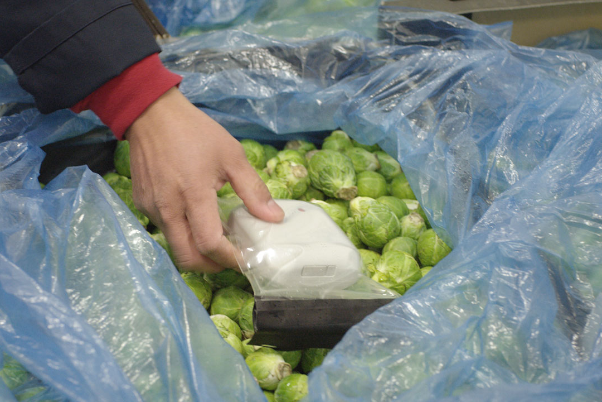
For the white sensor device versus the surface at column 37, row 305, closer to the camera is the surface at column 37, row 305.
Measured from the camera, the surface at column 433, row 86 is 88 centimetres away.
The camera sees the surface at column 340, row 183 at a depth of 92 centimetres.
